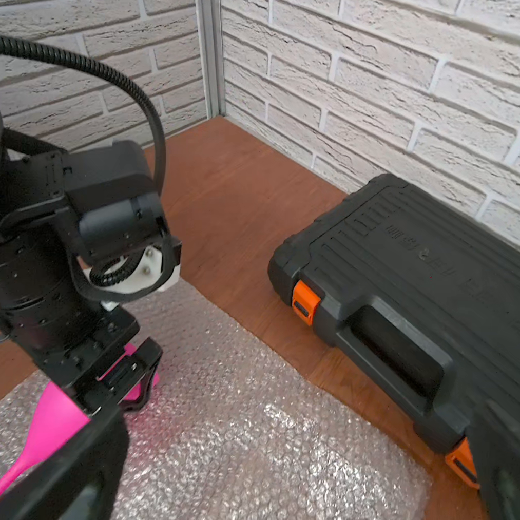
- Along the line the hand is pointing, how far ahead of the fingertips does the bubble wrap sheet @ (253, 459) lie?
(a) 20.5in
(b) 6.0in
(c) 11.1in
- (b) 6.0in
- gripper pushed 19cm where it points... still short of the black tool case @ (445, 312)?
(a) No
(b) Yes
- (b) Yes
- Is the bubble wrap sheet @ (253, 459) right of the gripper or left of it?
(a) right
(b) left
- (b) left
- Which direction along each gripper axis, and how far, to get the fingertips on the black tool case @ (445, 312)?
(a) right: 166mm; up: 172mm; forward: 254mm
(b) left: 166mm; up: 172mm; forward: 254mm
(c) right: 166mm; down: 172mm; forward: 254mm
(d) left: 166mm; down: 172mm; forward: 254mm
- (c) right: 166mm; down: 172mm; forward: 254mm
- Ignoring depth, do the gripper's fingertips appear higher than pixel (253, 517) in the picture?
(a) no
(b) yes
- (b) yes
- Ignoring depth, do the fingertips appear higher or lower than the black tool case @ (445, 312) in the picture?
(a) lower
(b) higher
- (a) lower
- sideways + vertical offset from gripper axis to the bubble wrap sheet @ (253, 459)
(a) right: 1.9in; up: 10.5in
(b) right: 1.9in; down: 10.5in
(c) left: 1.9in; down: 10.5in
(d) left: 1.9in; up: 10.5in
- (c) left: 1.9in; down: 10.5in
